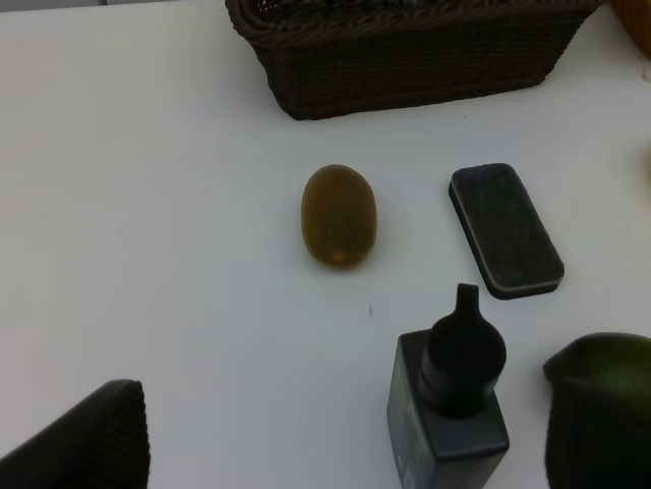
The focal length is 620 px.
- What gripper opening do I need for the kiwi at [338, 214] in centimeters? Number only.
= 5.3
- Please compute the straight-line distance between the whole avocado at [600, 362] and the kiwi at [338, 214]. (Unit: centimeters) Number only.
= 18.7
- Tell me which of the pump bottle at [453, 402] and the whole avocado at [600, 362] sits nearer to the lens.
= pump bottle
